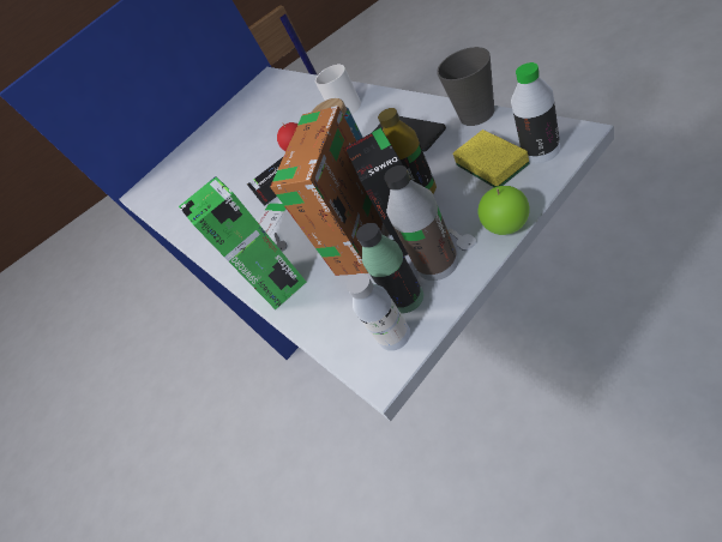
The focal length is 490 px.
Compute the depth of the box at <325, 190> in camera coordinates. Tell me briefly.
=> The distance between the lens and the box at <325, 190> is 66.7cm.
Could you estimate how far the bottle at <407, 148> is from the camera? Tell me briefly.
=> Looking through the camera, the bottle at <407, 148> is about 75.0cm away.
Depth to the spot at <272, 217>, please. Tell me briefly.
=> The spot at <272, 217> has a depth from the camera of 97.0cm.
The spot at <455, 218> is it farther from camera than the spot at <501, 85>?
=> no
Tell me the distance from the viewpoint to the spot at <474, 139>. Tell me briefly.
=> The spot at <474, 139> has a depth from the camera of 82.7cm.
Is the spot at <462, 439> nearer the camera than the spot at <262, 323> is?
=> yes
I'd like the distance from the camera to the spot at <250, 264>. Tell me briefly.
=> The spot at <250, 264> lies at roughly 74.2cm from the camera.
